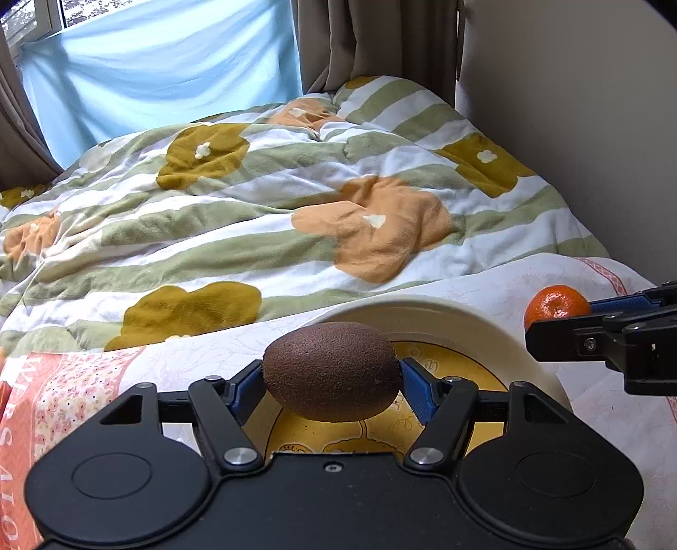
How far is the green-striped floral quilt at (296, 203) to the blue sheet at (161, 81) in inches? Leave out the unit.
37.3
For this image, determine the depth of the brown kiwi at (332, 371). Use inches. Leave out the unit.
4.9
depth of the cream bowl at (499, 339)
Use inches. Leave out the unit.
6.8
